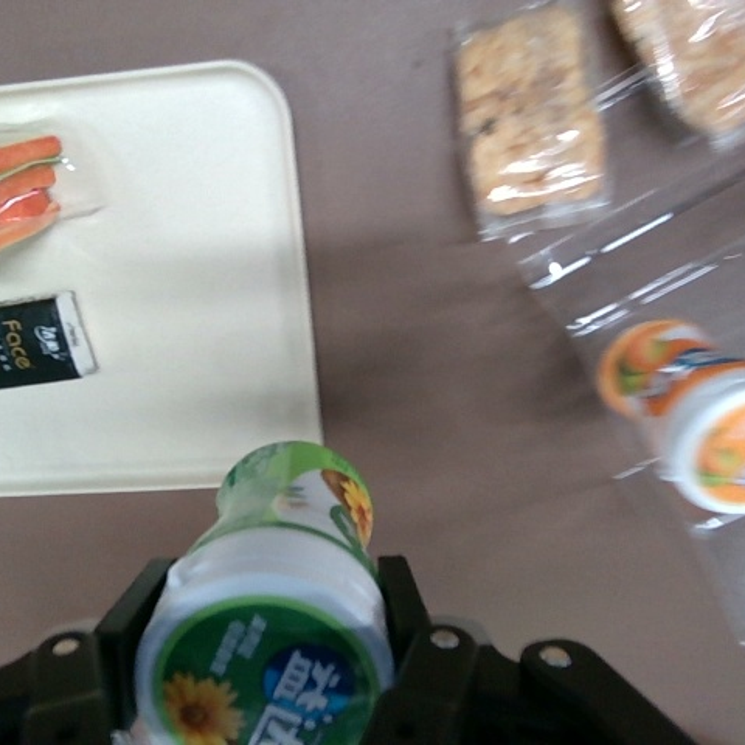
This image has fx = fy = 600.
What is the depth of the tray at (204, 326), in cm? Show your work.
Actual size ≈ 27.3 cm
Edge pixels: (34, 83), (72, 493)
Size in pixels = √((72 - 34)² + (493 - 83)²) = 412 px
Distance = focal length × actual size / size in pixels = 600 × 27.3 / 412 = 39.8 cm
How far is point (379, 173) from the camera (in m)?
0.348
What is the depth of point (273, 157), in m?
0.346
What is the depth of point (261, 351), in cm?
39.0
